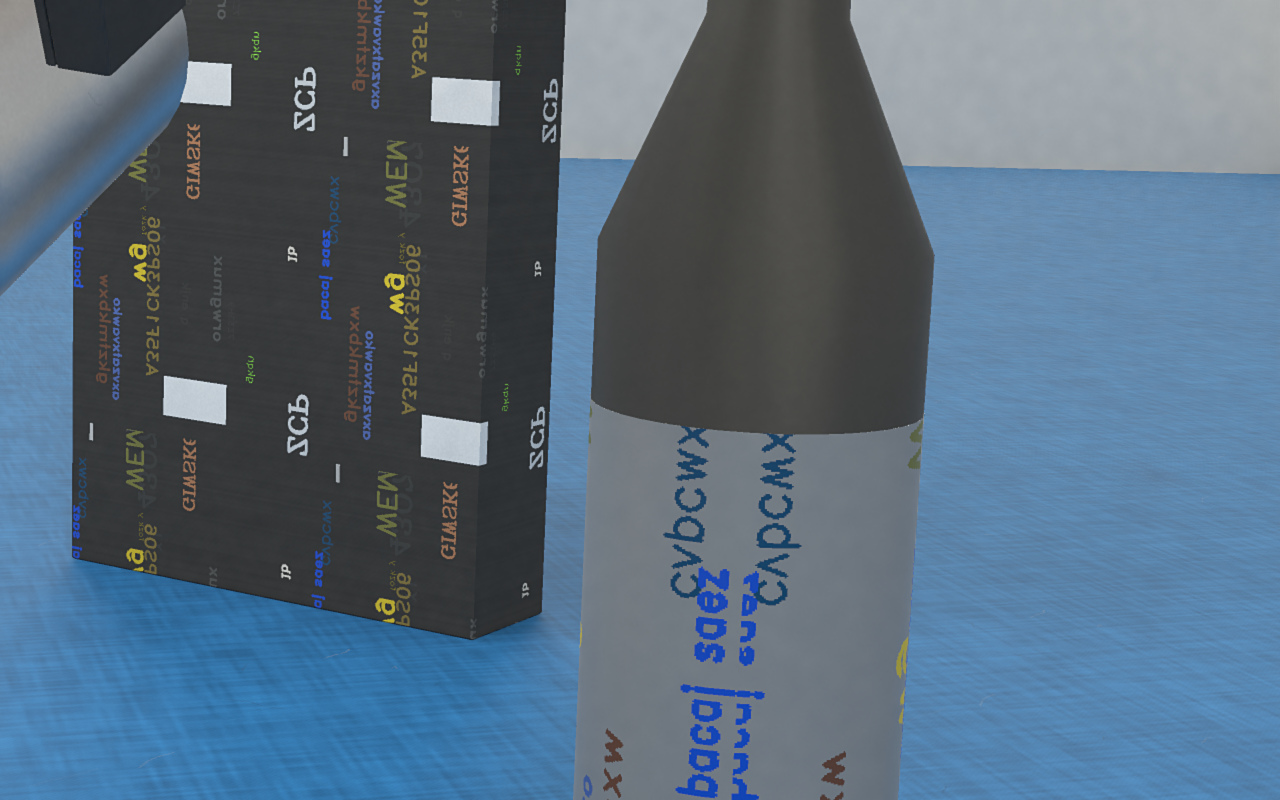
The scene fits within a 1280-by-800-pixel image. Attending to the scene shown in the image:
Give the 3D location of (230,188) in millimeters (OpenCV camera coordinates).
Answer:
(-160, -83, 885)

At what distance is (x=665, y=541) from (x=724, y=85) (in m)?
0.10

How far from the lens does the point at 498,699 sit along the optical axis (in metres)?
0.79

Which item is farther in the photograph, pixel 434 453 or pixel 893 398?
pixel 434 453

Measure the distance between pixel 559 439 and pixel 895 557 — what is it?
30.51 inches

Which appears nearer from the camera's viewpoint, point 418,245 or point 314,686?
point 314,686

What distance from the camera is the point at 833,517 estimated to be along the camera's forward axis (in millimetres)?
485

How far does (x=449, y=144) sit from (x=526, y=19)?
5.4 cm

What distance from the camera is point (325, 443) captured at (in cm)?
87.8

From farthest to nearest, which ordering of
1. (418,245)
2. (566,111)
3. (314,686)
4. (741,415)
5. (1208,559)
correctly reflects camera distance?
1. (566,111)
2. (1208,559)
3. (418,245)
4. (314,686)
5. (741,415)

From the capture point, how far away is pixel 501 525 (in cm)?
86.3

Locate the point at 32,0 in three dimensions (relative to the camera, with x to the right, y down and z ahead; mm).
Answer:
(-94, -62, 349)

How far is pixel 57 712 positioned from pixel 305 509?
163 mm

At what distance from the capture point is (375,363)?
0.86 meters

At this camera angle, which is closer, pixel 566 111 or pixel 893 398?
pixel 893 398

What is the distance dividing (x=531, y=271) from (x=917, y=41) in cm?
315.3

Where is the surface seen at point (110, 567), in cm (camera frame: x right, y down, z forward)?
(-22.0, 7.0, 94.0)

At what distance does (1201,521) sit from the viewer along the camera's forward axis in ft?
3.71

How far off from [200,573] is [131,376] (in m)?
0.09

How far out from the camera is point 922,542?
3.461ft

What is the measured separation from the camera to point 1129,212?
3.12 meters

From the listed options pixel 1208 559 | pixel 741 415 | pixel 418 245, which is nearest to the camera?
pixel 741 415

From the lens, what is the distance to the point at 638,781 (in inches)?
19.67
